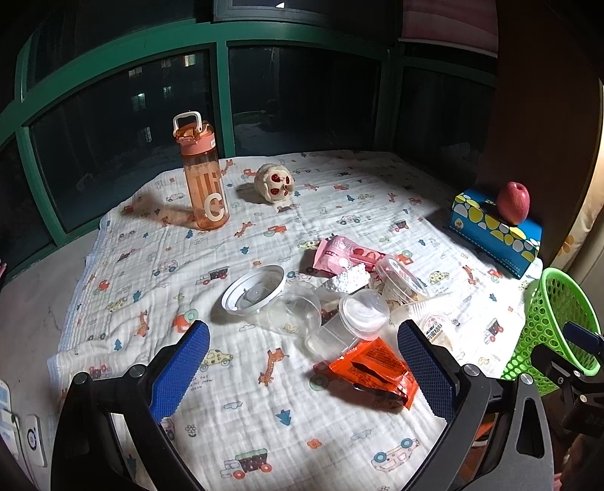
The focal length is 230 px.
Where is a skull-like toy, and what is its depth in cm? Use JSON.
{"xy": [273, 181], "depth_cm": 47.6}
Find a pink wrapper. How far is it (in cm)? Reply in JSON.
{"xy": [336, 254], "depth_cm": 35.8}
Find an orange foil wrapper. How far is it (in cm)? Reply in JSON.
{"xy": [372, 365], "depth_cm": 21.9}
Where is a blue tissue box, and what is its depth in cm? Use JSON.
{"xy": [475, 219], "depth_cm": 37.8}
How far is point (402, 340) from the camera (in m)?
0.103
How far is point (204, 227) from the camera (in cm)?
44.1
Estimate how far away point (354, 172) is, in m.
0.664
